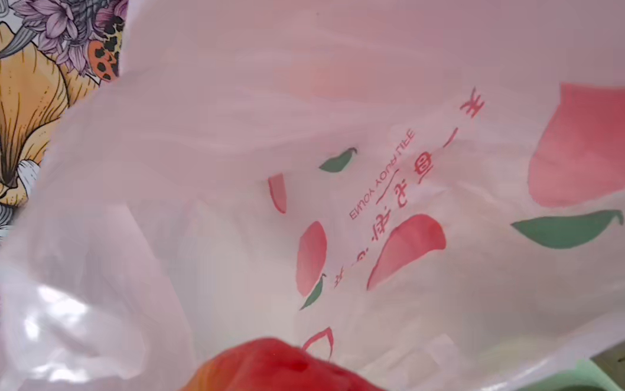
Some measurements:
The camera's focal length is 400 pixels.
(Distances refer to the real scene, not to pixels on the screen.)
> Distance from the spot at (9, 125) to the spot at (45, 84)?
Around 7.2 centimeters, point to point.
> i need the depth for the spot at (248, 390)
Close to 7.2 centimeters.
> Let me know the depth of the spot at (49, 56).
It's about 57.0 centimeters away.
